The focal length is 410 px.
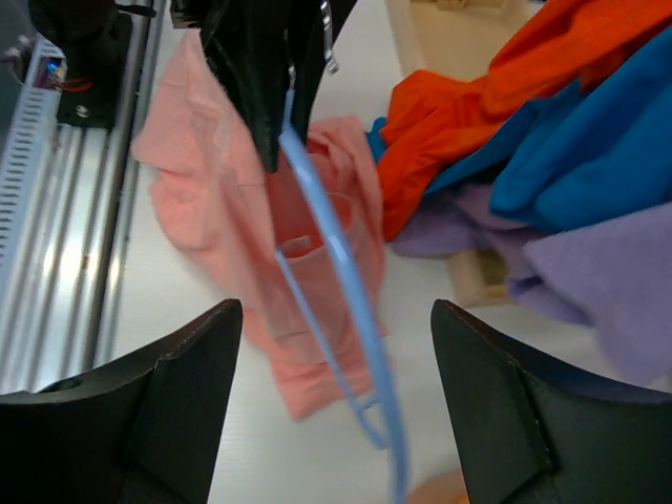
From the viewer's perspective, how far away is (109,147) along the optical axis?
0.533m

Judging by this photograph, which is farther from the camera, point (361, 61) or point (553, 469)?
point (361, 61)

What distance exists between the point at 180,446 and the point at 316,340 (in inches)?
14.60

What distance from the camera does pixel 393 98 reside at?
0.606m

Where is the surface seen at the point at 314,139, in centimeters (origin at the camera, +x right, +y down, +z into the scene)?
(-3.3, -15.2, 53.1)

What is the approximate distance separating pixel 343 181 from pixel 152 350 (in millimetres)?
431

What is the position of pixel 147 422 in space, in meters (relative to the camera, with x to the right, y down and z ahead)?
(-0.037, 0.032, 0.078)

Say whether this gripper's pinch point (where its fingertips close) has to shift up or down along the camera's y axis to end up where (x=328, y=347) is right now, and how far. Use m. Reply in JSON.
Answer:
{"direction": "down", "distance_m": 0.080}

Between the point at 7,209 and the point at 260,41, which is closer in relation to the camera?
the point at 260,41

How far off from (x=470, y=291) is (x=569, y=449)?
1.503 feet

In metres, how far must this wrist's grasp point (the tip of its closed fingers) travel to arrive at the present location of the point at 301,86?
0.131

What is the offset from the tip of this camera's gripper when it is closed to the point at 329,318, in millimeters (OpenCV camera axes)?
(-10, 48, 297)

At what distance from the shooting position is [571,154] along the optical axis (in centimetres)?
25.0

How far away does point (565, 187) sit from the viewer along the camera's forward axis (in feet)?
0.823

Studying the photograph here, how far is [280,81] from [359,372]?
337 millimetres

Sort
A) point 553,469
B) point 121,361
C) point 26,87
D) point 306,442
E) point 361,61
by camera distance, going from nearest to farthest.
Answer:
point 553,469, point 121,361, point 306,442, point 26,87, point 361,61

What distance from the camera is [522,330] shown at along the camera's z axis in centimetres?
54.1

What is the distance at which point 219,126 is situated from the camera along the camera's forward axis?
1.031 feet

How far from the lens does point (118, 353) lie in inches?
17.67

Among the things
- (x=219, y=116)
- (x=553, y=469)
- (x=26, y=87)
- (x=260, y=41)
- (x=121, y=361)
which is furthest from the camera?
(x=26, y=87)

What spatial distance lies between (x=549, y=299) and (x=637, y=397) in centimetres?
24.5

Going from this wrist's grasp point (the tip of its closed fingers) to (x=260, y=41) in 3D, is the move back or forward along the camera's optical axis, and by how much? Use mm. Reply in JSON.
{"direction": "forward", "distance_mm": 41}

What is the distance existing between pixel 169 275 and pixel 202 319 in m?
0.399

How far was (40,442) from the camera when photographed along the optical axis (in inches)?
2.01

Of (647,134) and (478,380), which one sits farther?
(647,134)

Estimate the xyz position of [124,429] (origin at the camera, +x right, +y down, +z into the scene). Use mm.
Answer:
(-37, 30, 70)

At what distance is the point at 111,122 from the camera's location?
21.21 inches
